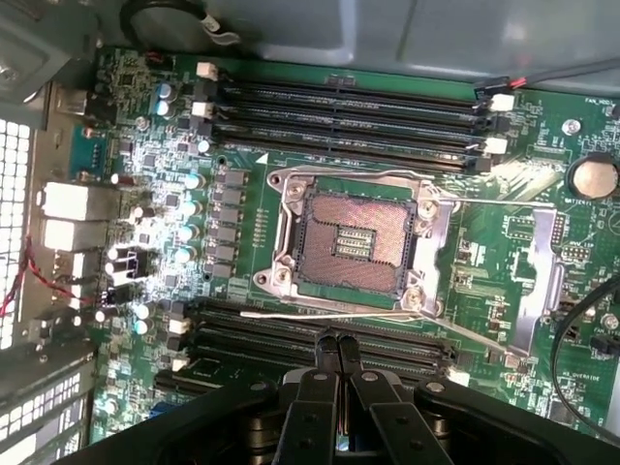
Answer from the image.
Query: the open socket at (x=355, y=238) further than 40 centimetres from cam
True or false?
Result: False.
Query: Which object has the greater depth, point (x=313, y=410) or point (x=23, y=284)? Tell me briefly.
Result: That would be point (x=23, y=284).
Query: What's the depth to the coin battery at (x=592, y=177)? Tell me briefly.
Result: Estimated at 18.5 centimetres.
